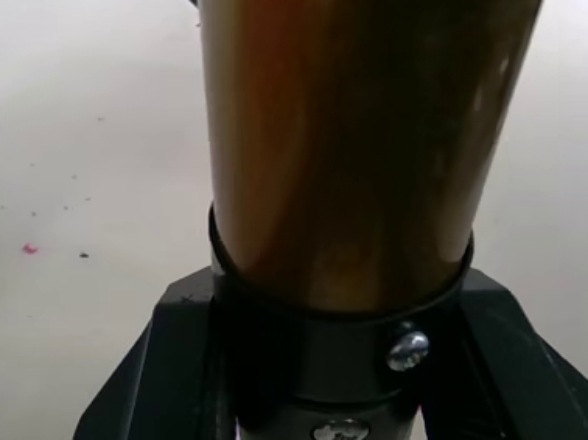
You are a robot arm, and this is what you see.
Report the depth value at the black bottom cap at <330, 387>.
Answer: Around 7.1 centimeters.
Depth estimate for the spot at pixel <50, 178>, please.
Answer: The spot at pixel <50, 178> sits about 21.5 centimeters away.
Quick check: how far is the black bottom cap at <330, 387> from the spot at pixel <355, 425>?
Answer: Roughly 0.8 centimeters.
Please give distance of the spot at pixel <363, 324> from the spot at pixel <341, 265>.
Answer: That's roughly 0.8 centimeters.
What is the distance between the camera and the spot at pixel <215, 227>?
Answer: Looks like 7.2 centimeters.
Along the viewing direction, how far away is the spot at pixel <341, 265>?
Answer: Estimated at 6.1 centimeters.
